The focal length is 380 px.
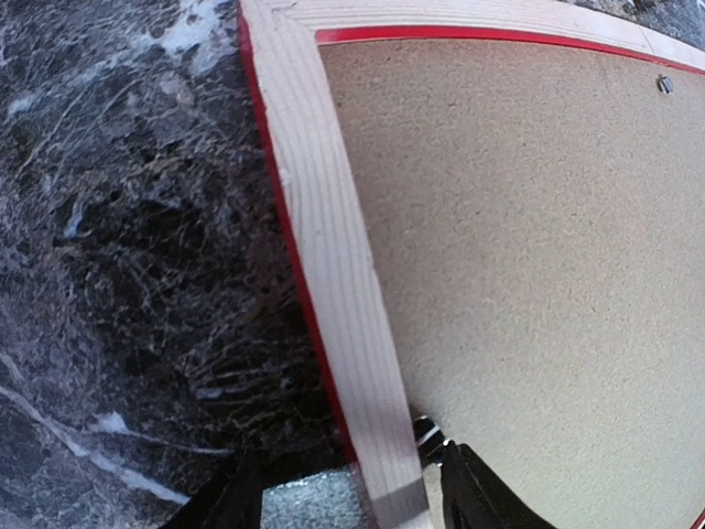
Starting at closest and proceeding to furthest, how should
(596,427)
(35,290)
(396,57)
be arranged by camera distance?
(35,290) → (396,57) → (596,427)

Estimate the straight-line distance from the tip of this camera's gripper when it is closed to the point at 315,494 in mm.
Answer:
21

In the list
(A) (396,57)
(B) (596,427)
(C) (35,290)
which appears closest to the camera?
(C) (35,290)

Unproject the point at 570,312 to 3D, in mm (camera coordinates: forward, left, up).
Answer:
(116, -80, -16)

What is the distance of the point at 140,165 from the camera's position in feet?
0.277

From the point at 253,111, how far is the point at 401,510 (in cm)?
11.7

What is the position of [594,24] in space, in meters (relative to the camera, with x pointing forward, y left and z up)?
(0.121, -0.114, 0.110)

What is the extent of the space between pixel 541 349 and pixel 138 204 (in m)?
0.129

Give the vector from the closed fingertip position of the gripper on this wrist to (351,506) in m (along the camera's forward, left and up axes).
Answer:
(0.012, 0.000, -0.023)

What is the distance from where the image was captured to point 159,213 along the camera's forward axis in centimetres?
8.7

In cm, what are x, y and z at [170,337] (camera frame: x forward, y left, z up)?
(8.9, 4.4, -1.8)

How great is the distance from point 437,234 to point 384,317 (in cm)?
2.9

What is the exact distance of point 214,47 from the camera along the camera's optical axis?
0.087 metres

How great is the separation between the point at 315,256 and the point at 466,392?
0.203 ft

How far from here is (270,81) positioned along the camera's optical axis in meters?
0.085

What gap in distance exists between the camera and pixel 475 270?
106mm

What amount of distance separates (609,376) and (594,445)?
0.102ft

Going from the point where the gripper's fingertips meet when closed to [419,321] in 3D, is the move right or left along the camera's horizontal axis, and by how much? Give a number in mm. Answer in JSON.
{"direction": "right", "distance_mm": 18}

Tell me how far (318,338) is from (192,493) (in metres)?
0.063

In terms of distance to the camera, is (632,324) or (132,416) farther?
(632,324)

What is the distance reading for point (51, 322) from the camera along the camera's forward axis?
0.259 feet

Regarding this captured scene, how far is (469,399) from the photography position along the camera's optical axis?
106mm

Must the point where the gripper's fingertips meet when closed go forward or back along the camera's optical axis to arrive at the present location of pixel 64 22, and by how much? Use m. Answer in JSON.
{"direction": "back", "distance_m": 0.019}

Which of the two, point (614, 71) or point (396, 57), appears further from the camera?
point (614, 71)

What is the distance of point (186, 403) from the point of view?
0.296 feet

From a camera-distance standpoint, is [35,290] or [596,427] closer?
[35,290]

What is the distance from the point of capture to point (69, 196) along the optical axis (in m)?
0.079
